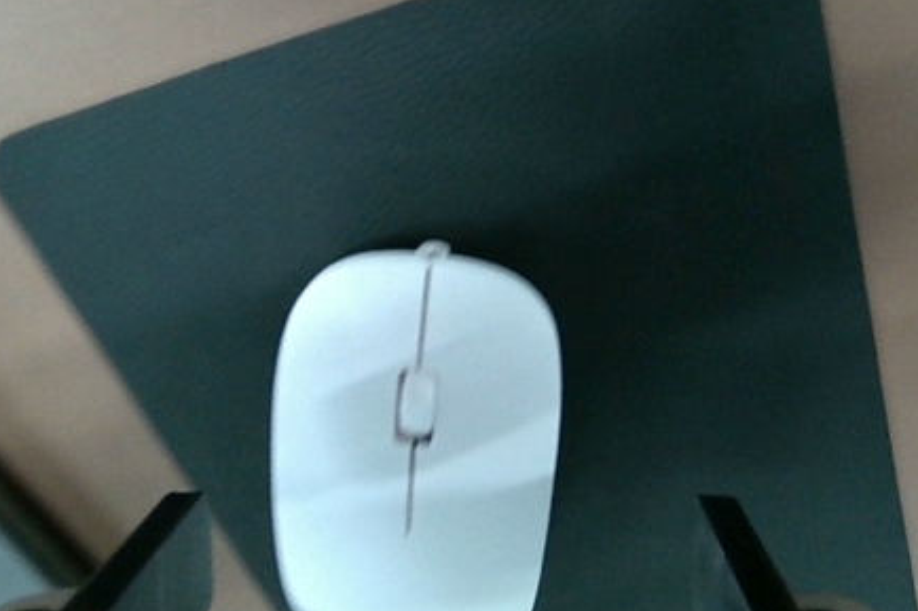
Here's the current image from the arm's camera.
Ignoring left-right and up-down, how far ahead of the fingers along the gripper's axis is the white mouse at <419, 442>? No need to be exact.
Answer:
About 5 mm.
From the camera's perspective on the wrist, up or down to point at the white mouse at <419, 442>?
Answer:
Go up.
